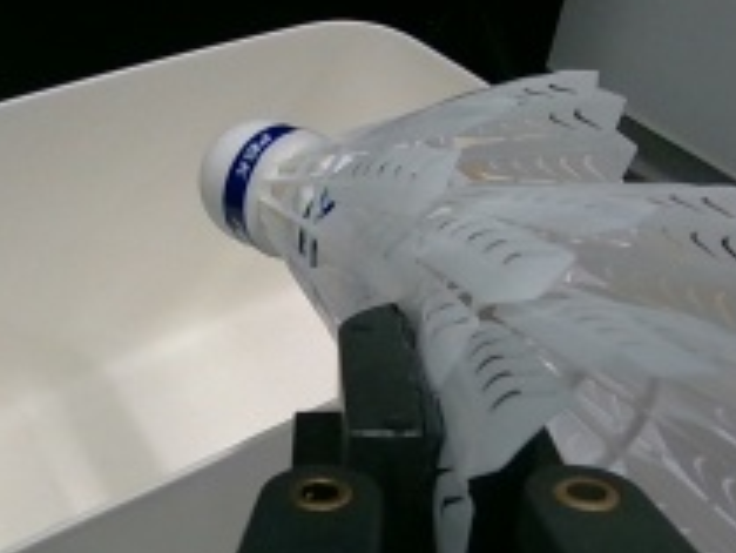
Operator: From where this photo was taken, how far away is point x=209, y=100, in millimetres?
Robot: Point x=209, y=100 sits about 329 mm away.
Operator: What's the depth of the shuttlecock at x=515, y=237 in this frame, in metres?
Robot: That's 0.130 m.
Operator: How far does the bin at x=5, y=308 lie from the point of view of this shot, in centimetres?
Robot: Close to 32.4 cm.
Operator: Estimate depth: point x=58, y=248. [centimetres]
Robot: Around 32.6 cm.
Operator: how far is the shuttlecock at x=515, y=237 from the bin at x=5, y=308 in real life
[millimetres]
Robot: 266 mm
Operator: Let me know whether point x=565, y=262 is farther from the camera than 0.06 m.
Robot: Yes.
